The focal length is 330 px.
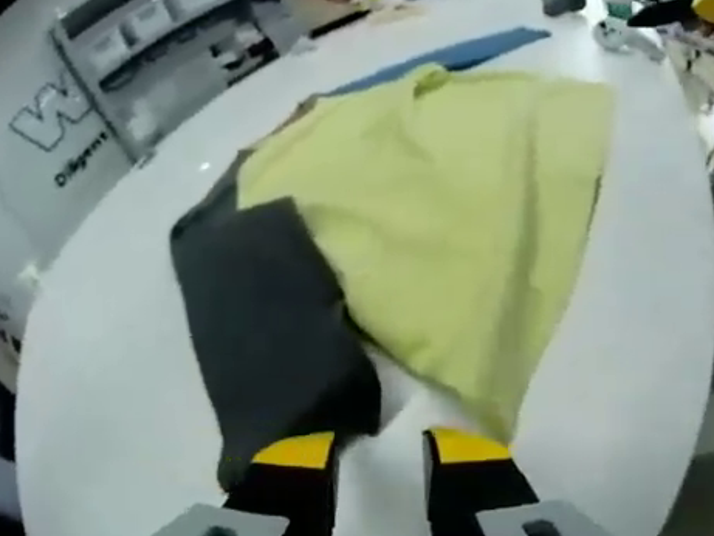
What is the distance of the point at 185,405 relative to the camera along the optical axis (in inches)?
8.31

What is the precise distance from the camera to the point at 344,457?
0.489ft

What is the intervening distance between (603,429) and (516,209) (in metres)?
0.153

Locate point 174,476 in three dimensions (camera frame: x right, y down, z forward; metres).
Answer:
(-0.130, 0.143, 0.170)

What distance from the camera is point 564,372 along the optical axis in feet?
0.442

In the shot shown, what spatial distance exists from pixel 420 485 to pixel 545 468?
59mm

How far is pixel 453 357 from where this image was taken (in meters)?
0.162

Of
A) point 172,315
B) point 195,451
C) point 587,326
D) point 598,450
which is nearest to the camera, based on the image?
point 598,450

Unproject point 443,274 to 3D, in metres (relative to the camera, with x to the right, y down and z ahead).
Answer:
(0.053, 0.004, 0.198)

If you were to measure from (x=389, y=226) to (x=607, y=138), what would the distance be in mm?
248

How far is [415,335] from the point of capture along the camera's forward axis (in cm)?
17.8

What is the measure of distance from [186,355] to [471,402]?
22.8 cm

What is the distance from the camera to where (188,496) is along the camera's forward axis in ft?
0.513

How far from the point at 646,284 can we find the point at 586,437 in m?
0.104

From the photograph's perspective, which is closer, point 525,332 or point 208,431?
point 525,332

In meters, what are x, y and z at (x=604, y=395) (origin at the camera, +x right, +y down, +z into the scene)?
(0.120, 0.060, 0.117)

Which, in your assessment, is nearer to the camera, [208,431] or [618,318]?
[618,318]

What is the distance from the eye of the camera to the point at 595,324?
143 mm

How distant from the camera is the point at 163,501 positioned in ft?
0.517

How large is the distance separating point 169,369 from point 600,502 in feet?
1.032

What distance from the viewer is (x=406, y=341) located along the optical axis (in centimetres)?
17.8

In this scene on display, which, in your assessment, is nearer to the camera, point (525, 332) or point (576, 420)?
point (576, 420)

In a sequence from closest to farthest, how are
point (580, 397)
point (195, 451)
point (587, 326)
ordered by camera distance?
point (580, 397), point (587, 326), point (195, 451)
